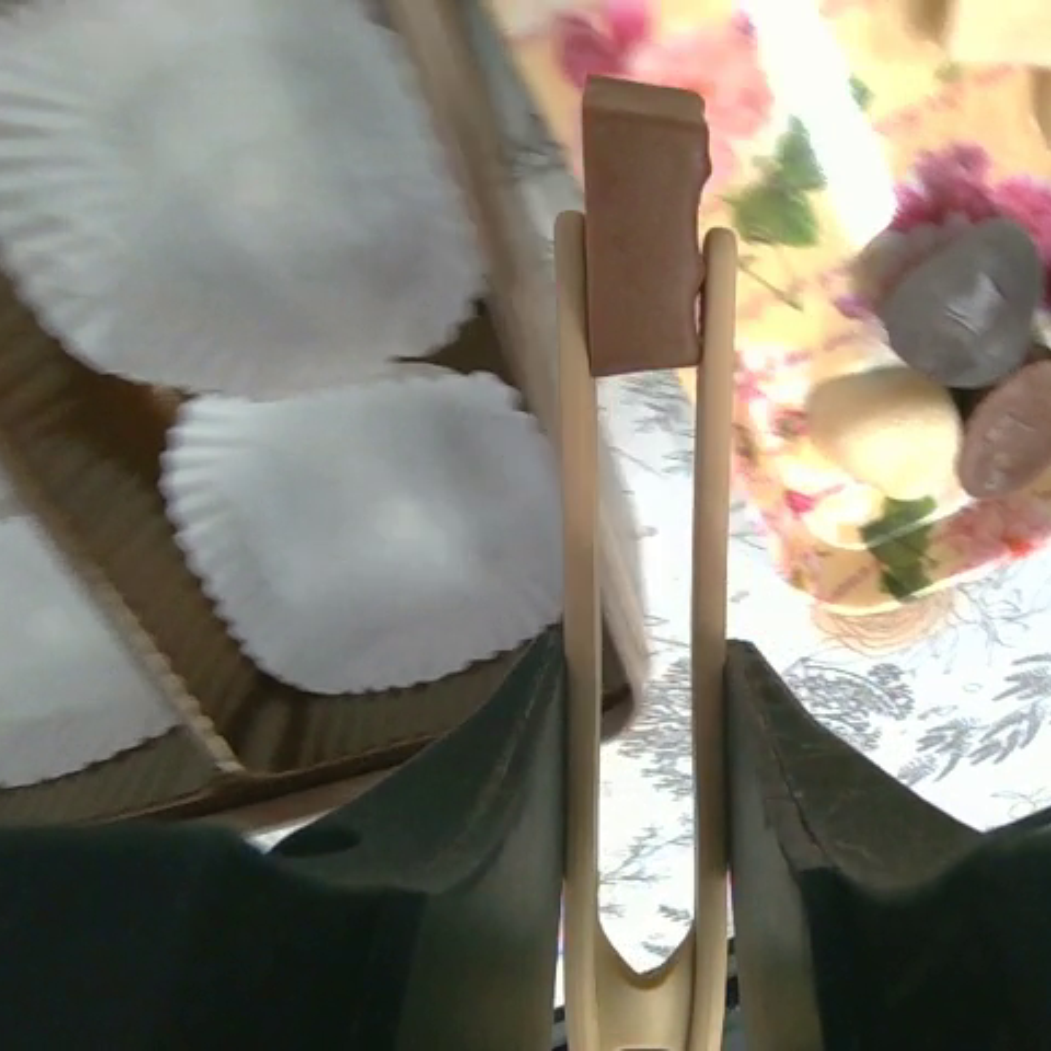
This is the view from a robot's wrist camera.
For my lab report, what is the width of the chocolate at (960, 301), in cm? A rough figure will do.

3 cm

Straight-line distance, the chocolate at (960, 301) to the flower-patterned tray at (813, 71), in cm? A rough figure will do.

5 cm

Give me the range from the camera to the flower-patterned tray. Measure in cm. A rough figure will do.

18 cm

